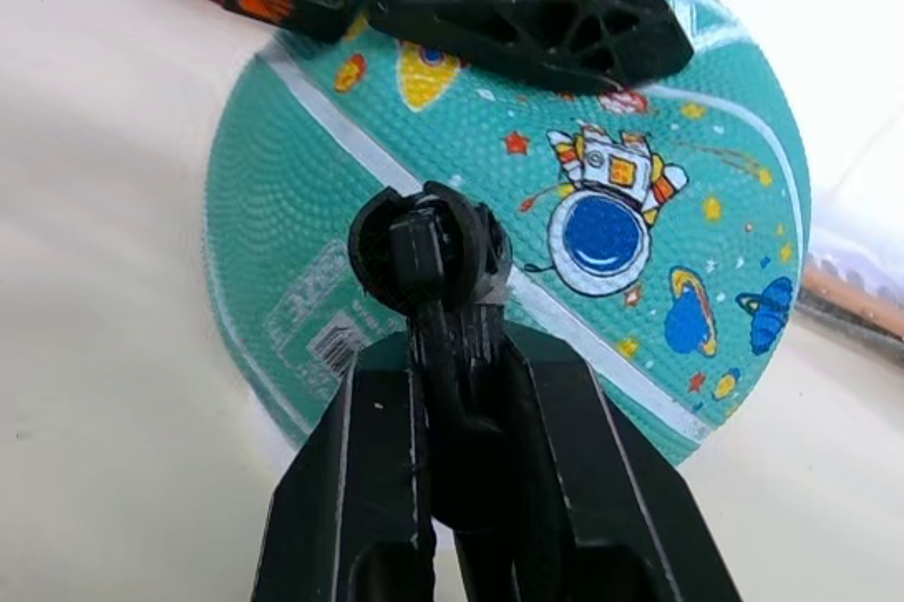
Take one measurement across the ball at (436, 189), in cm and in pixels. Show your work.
Physical size ≈ 15.7 cm
Opposite edges: (209, 177), (808, 209)
Apparent size = √((808 − 209)² + (209 − 177)²) = 600 px
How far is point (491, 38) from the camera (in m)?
0.13
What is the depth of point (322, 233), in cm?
14.5
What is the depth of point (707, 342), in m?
0.14
